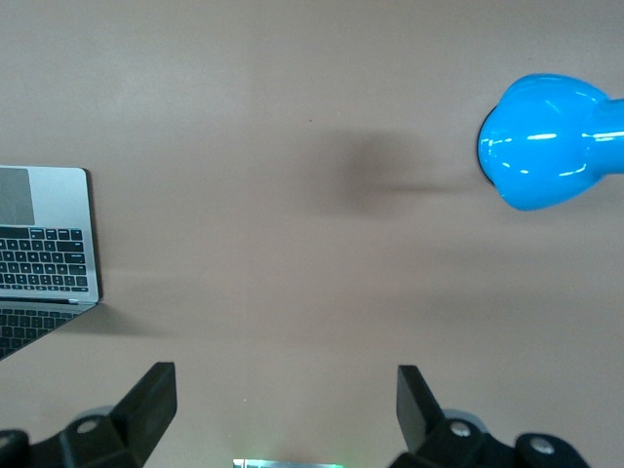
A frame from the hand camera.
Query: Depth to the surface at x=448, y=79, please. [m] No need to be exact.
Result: 0.52 metres
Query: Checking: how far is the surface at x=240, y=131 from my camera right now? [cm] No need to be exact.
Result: 54 centimetres
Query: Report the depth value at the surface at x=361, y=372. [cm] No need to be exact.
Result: 62 centimetres
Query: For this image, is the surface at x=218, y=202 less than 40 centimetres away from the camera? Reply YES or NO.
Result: NO
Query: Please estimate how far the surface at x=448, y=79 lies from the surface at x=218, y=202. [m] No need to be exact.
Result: 0.37 metres
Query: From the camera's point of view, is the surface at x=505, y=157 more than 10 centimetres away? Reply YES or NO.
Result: YES
